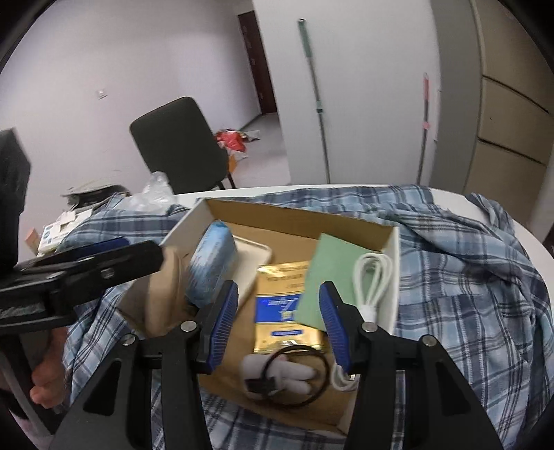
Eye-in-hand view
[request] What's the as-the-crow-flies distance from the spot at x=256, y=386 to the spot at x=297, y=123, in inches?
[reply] 49.4 in.
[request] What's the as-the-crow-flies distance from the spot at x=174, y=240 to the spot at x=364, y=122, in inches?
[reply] 44.8 in.
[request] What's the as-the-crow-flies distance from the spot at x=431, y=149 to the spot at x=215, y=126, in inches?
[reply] 97.1 in.
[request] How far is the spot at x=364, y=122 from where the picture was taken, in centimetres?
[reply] 98.3 cm.
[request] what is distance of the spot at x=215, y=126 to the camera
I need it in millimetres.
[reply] 2478 mm.
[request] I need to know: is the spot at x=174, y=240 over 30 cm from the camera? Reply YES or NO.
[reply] NO.
